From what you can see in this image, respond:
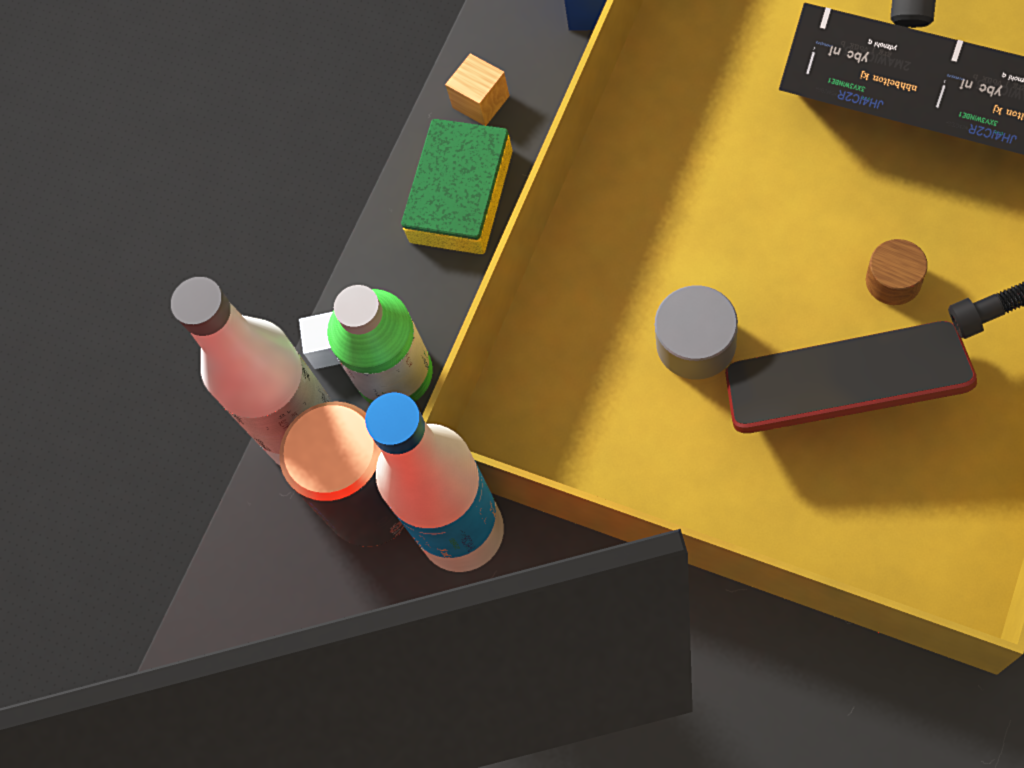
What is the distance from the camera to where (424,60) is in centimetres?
211.0

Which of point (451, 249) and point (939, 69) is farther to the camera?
point (451, 249)

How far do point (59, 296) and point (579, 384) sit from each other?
130.3cm

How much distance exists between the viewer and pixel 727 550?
0.84 metres

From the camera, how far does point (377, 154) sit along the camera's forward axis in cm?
205.8

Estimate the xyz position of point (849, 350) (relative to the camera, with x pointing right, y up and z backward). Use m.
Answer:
(0.232, 0.023, -0.927)

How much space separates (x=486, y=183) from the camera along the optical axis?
1.01m

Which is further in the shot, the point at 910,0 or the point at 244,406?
the point at 910,0

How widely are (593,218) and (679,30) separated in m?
0.18

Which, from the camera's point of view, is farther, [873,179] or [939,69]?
[873,179]

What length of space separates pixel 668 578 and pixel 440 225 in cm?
59.7

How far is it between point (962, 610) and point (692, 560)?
0.18m

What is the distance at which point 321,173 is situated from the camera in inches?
81.05

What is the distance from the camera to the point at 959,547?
0.89 metres

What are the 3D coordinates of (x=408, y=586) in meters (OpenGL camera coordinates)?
(-0.072, -0.140, -0.935)

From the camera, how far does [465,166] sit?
3.333ft

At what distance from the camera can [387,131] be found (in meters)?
2.07
